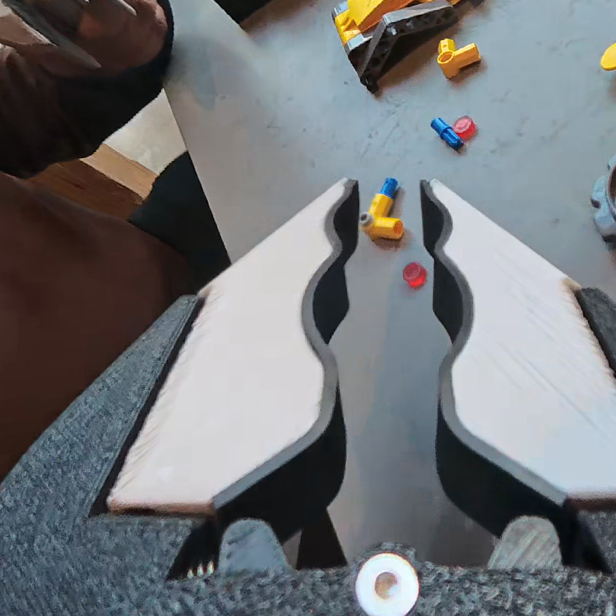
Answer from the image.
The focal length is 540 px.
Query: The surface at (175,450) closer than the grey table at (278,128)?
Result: Yes.
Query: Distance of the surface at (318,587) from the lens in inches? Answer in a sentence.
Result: As far as I can tell, the surface at (318,587) is 2 inches from the camera.
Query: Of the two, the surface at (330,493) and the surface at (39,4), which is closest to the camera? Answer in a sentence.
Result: From the camera's viewpoint, the closer of the surface at (330,493) and the surface at (39,4) is the surface at (330,493).
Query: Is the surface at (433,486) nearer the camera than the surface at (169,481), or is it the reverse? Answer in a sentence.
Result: Of the surface at (169,481) and the surface at (433,486), the one nearer the lens is the surface at (169,481).
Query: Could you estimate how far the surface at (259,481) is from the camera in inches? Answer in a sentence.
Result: From the viewpoint of this photo, the surface at (259,481) is 3 inches away.
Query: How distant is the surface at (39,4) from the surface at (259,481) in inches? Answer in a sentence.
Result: The segment joining the surface at (259,481) and the surface at (39,4) has a length of 14 inches.
